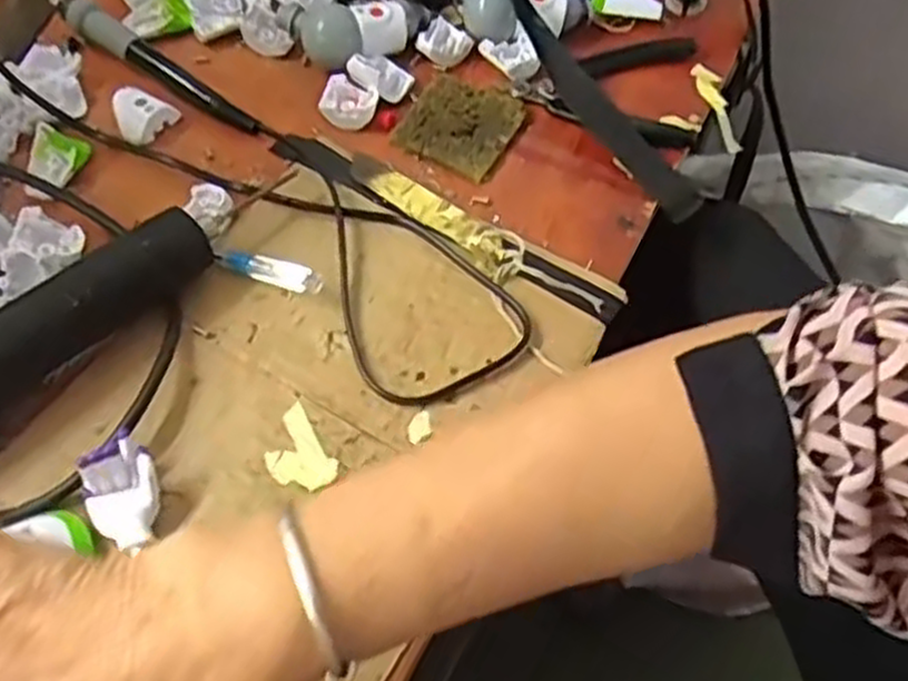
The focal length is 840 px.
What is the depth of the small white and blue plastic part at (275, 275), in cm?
40.7
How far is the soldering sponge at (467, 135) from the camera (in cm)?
47.8
